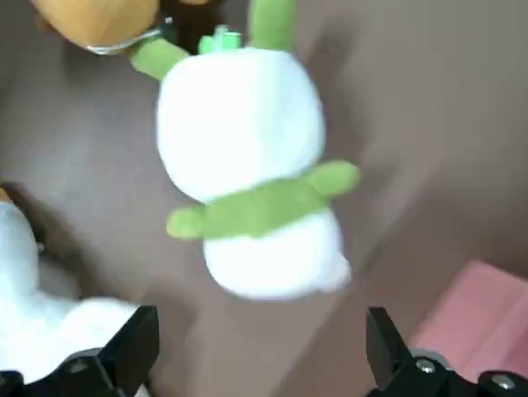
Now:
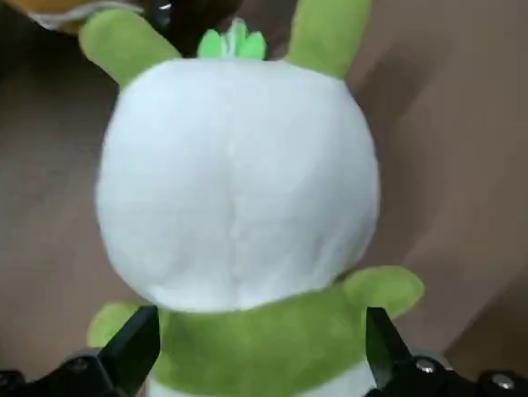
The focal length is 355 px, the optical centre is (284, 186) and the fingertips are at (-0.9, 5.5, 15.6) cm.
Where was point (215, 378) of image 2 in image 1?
[238, 227]
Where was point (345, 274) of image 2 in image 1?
[309, 171]
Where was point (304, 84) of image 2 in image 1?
[263, 61]
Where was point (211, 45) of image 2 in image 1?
[206, 45]
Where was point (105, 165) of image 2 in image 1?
[159, 125]
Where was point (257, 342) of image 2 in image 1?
[258, 204]
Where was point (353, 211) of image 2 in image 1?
[305, 130]
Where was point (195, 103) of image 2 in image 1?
[206, 80]
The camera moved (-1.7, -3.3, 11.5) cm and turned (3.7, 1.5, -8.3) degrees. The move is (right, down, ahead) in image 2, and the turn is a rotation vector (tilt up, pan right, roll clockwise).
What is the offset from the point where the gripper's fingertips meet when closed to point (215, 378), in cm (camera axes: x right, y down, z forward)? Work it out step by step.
Same point in image 1: (238, 227)
Lens distortion: small
Corrected for the turn = (238, 227) rotated by (-3.7, -1.5, 8.3) degrees = (221, 243)
Parallax in y = 243 − 378 = -135 px
Pixels from centre = 243 − 186 = 57 px
Depth = (focal length × move down − pixels from centre × move ahead) ÷ parallax = (355 × (-3.3) − 57 × 11.5) ÷ (-135) = (-1171.5 − 655.5) ÷ (-135) = -1827 ÷ (-135) = 13.5 cm
Right of the camera = (x − centre x) × depth ÷ focal length = (215 − 284) × 13.5 ÷ 355 = -2.6 cm
Down from the camera = (y − centre y) × depth ÷ focal length = (378 − 186) × 13.5 ÷ 355 = 7.3 cm
From the fingertips = (right, down, depth) − fingertips = (-2.6, 7.3, 13.5) − (-0.9, 5.5, 15.6) = (-1.7, 1.8, -2.1) cm
Is that point where the fingertips would close? maybe
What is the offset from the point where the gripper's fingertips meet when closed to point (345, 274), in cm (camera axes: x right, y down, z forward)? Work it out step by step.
Same point in image 1: (309, 171)
Lens distortion: small
Corrected for the turn = (309, 171) rotated by (-3.7, -1.5, 8.3) degrees = (300, 197)
Parallax in y = 197 − 274 = -77 px
Pixels from centre = 197 − 186 = 11 px
Depth = (focal length × move down − pixels from centre × move ahead) ÷ parallax = (355 × (-3.3) − 11 × 11.5) ÷ (-77) = (-1171.5 − 126.5) ÷ (-77) = -1298 ÷ (-77) = 16.9 cm
Right of the camera = (x − centre x) × depth ÷ focal length = (345 − 284) × 16.9 ÷ 355 = 2.9 cm
Down from the camera = (y − centre y) × depth ÷ focal length = (274 − 186) × 16.9 ÷ 355 = 4.2 cm
From the fingertips = (right, down, depth) − fingertips = (2.9, 4.2, 16.9) − (-0.9, 5.5, 15.6) = (3.8, -1.3, 1.3) cm
Is that point where the fingertips would close? maybe
